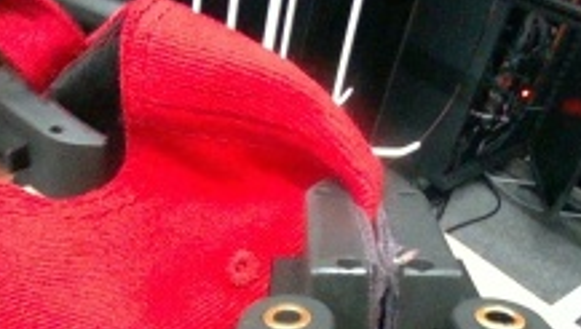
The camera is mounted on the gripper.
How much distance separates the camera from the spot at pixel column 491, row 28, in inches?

Its depth is about 62.5in.

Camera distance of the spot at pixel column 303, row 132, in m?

0.108m from the camera.

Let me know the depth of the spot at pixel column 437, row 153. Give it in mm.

I'd say 1832mm.

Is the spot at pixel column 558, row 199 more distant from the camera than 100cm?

yes

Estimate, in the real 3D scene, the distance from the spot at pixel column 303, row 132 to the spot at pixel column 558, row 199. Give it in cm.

Just about 184.4cm.

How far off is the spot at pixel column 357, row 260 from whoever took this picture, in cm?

Approximately 8.0cm.

